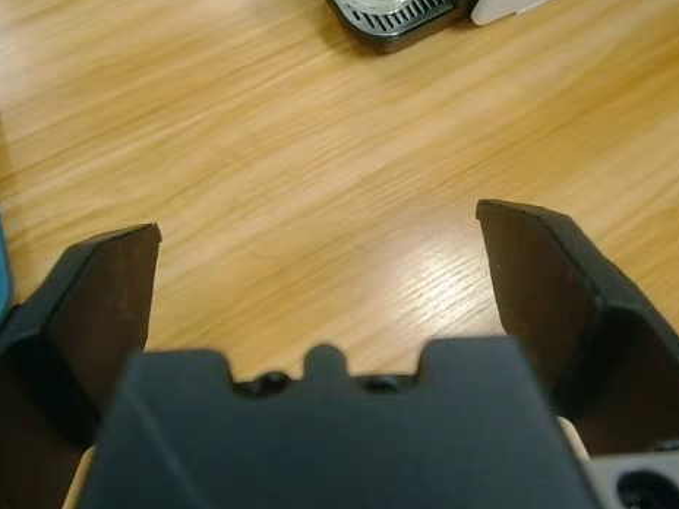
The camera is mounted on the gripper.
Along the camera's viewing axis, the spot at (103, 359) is 8.7 centimetres out.
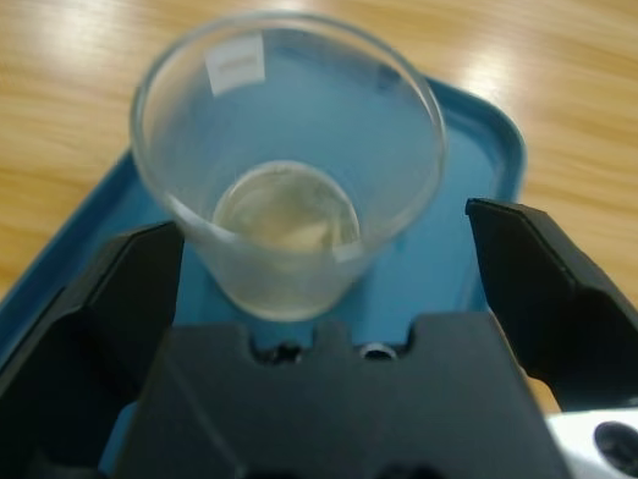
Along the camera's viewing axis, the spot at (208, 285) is 15.2 centimetres out.
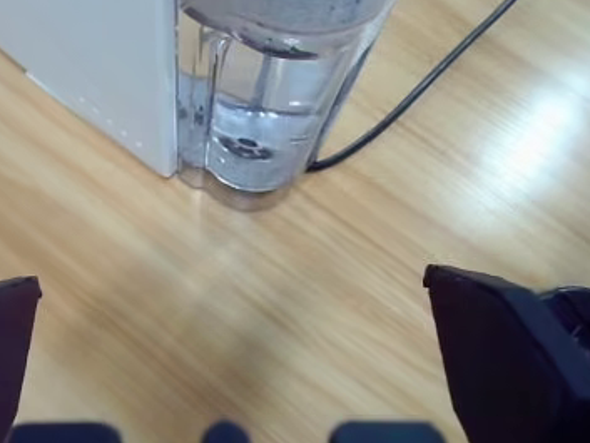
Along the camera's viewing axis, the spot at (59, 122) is 32.6 centimetres out.
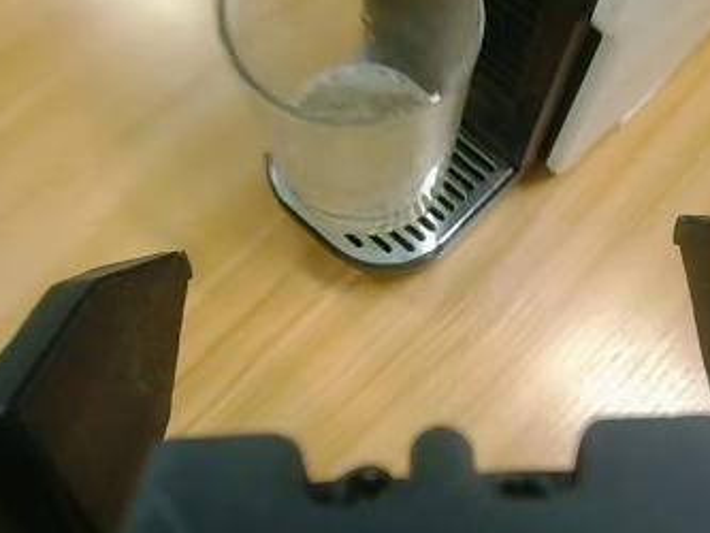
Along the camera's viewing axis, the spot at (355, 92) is 25.9 centimetres out.
